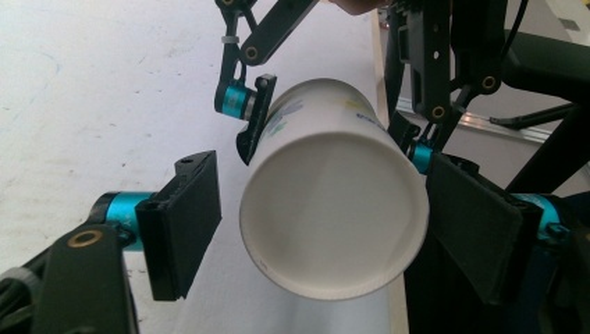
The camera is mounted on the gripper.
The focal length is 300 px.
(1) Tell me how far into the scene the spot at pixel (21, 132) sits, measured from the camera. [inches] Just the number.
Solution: 9.2
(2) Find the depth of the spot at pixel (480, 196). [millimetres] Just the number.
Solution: 79
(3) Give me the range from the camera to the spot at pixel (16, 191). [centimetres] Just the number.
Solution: 20.6
